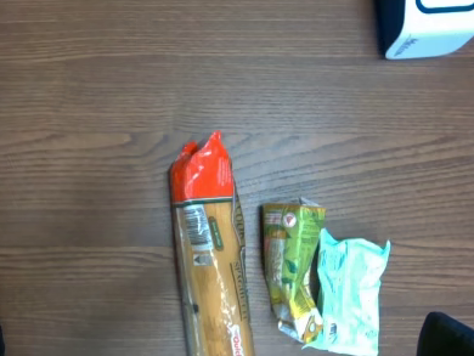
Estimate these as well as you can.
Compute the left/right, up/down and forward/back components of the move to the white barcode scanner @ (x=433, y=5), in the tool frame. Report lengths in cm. right: 23.0 cm; up: 7.0 cm; forward: 36.9 cm
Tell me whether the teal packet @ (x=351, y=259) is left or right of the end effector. right
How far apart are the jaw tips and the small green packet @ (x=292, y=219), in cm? about 29.6 cm
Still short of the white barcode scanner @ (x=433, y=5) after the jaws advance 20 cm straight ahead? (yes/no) yes
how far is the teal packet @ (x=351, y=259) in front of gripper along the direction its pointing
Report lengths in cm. about 26.8 cm
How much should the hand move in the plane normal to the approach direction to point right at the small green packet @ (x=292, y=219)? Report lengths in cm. right: 8.3 cm; down: 11.6 cm
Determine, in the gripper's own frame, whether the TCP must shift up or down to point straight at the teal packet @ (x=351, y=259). down
